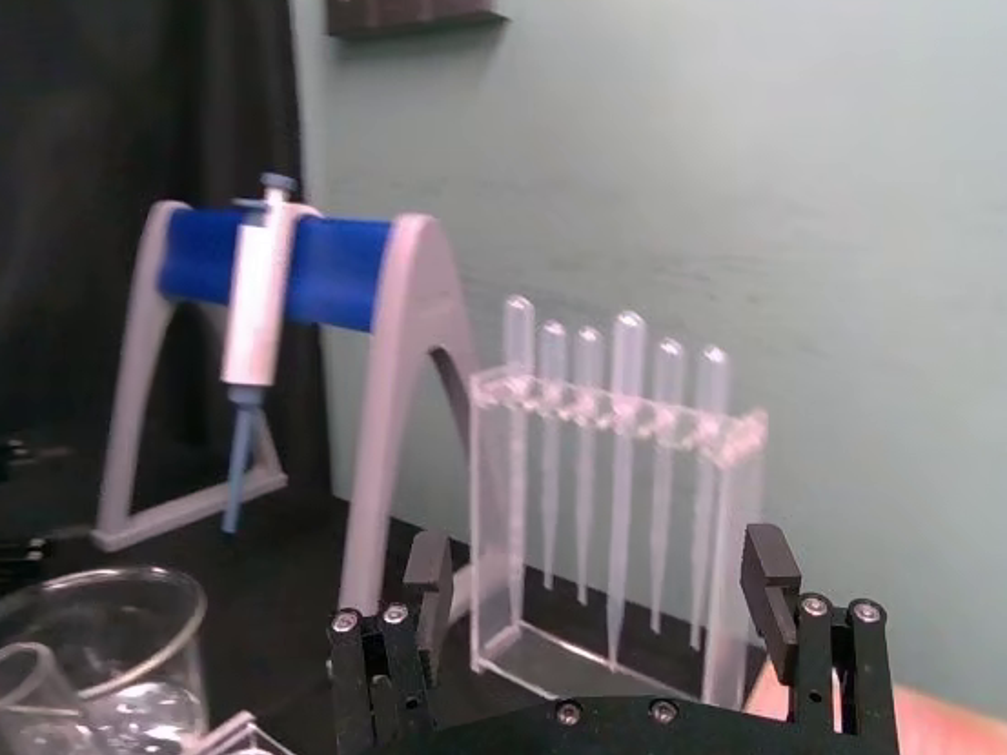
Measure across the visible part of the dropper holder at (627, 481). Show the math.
True span ≈ 16.0 cm
Edge pixels: (472, 495), (760, 509)
Span in pixels = √((760 - 472)² + (509 - 495)²) = 288 px
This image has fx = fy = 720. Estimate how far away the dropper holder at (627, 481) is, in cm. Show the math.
Depth = focal length × true span / span in pixels = 720 × 16.0 / 288 = 40.0 cm
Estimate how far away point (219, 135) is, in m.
0.921
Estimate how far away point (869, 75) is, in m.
0.628
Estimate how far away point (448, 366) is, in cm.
45.8
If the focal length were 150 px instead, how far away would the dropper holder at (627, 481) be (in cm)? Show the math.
Depth = focal length × true span / span in pixels = 150 × 16.0 / 288 = 8.3 cm
